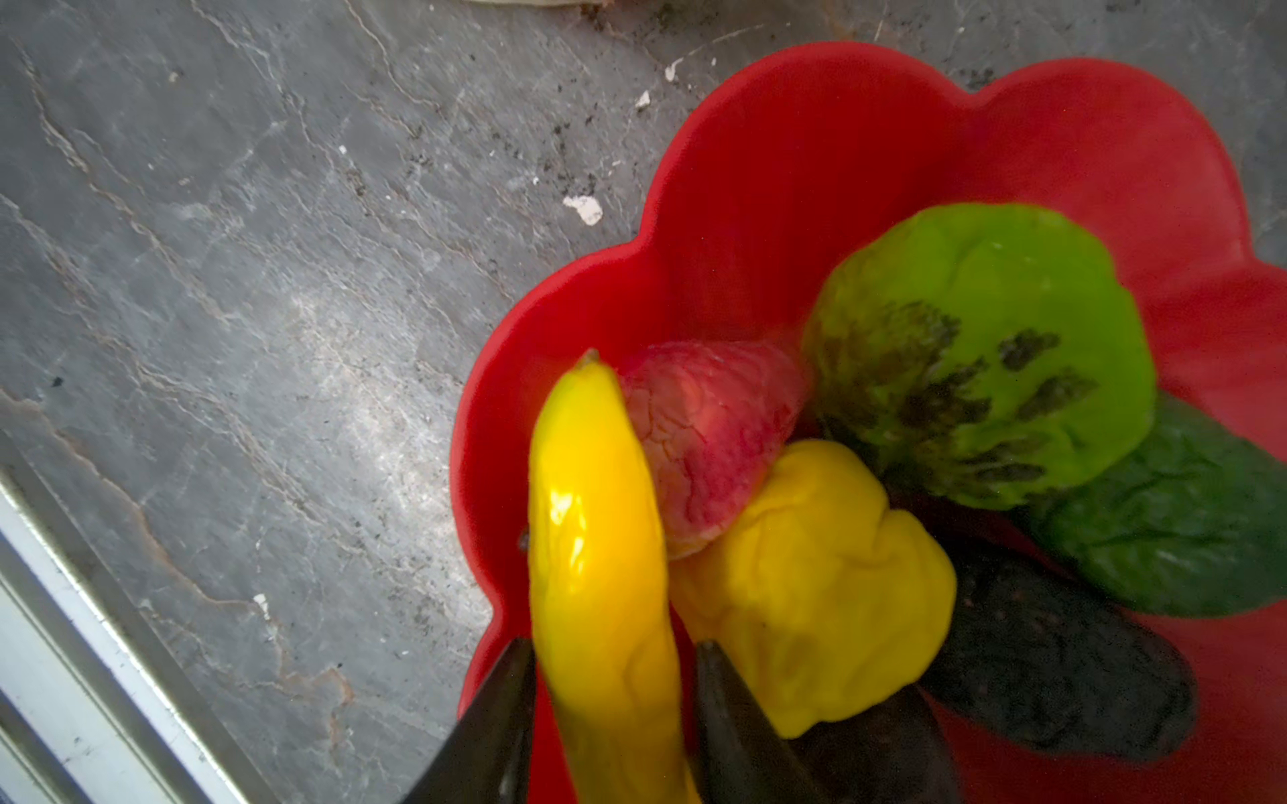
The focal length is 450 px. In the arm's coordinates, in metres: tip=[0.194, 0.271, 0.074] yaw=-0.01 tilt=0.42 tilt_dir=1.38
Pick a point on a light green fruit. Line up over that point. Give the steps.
Light green fruit: pixel (976, 349)
Going straight down, the gripper lands at: (596, 542)
Offset right in the image ≈ 0.070 m
Offset up in the image ≈ 0.061 m
Image right, in the arm's axes = (cos(yaw), sin(yaw)) = (cos(-0.01), sin(-0.01)) = (1.000, -0.010)
Image up, in the arm's axes = (-sin(yaw), cos(yaw)) = (0.010, 1.000)
Move = offset right × image right + offset up × image up = 0.070 × (1.000, -0.010) + 0.061 × (0.010, 1.000) = (0.071, 0.060) m
New position = tip + move = (0.194, 0.271) + (0.071, 0.060) = (0.265, 0.331) m
Length of the move = √(0.071² + 0.060²) = 0.093 m
Lined up before the move (within 0.02 m)? 0.093 ≥ 0.02, so no
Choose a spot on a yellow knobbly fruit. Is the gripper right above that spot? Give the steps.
Yellow knobbly fruit: pixel (815, 591)
Going straight down, the gripper lands at: (596, 542)
Offset right in the image ≈ 0.043 m
Offset up in the image ≈ 0.012 m (as if seen from straight overhead; perspective puts the point's pixel below the landing spot)
Image right, in the arm's axes = (cos(yaw), sin(yaw)) = (cos(-0.01), sin(-0.01)) = (1.000, -0.010)
Image up, in the arm's axes = (-sin(yaw), cos(yaw)) = (0.010, 1.000)
Move = offset right × image right + offset up × image up = 0.043 × (1.000, -0.010) + 0.012 × (0.010, 1.000) = (0.043, 0.012) m
New position = tip + move = (0.194, 0.271) + (0.043, 0.012) = (0.237, 0.283) m
Length of the move = √(0.043² + 0.012²) = 0.045 m
Lined up (within 0.02 m)? 0.045 ≥ 0.02, so no
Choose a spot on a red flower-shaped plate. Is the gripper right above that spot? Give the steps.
Red flower-shaped plate: pixel (802, 175)
Going straight down, the gripper lands at: (596, 542)
Offset right in the image ≈ 0.057 m
Offset up in the image ≈ 0.109 m
Image right, in the arm's axes = (cos(yaw), sin(yaw)) = (cos(-0.01), sin(-0.01)) = (1.000, -0.010)
Image up, in the arm's axes = (-sin(yaw), cos(yaw)) = (0.010, 1.000)
Move = offset right × image right + offset up × image up = 0.057 × (1.000, -0.010) + 0.109 × (0.010, 1.000) = (0.058, 0.108) m
New position = tip + move = (0.194, 0.271) + (0.058, 0.108) = (0.252, 0.379) m
Length of the move = √(0.058² + 0.108²) = 0.123 m
Lined up (within 0.02 m)? 0.123 ≥ 0.02, so no
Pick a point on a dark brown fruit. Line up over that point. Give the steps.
Dark brown fruit: pixel (1058, 668)
Going straight down, the gripper lands at: (596, 542)
Offset right in the image ≈ 0.107 m
Offset up in the image ≈ -0.010 m
Image right, in the arm's axes = (cos(yaw), sin(yaw)) = (cos(-0.01), sin(-0.01)) = (1.000, -0.010)
Image up, in the arm's axes = (-sin(yaw), cos(yaw)) = (0.010, 1.000)
Move = offset right × image right + offset up × image up = 0.107 × (1.000, -0.010) + (-0.010) × (0.010, 1.000) = (0.107, -0.011) m
New position = tip + move = (0.194, 0.271) + (0.107, -0.011) = (0.301, 0.260) m
Length of the move = √(0.107² + (-0.011)²) = 0.108 m
Lined up before the move (within 0.02 m)? 0.108 ≥ 0.02, so no
